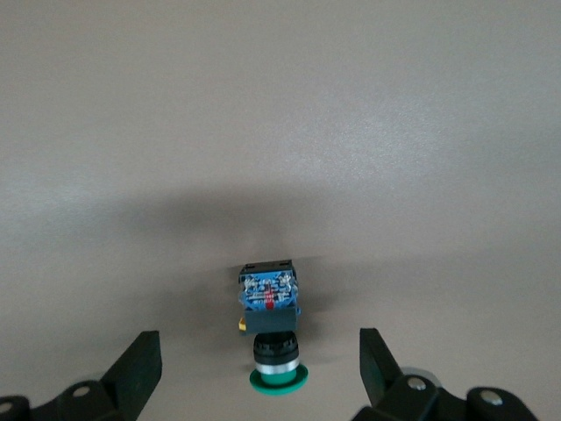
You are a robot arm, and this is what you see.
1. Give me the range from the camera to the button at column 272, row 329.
204 mm
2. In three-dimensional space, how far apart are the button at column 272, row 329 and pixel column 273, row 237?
60 mm
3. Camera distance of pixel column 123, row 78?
223 mm
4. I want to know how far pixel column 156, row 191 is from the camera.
230 mm
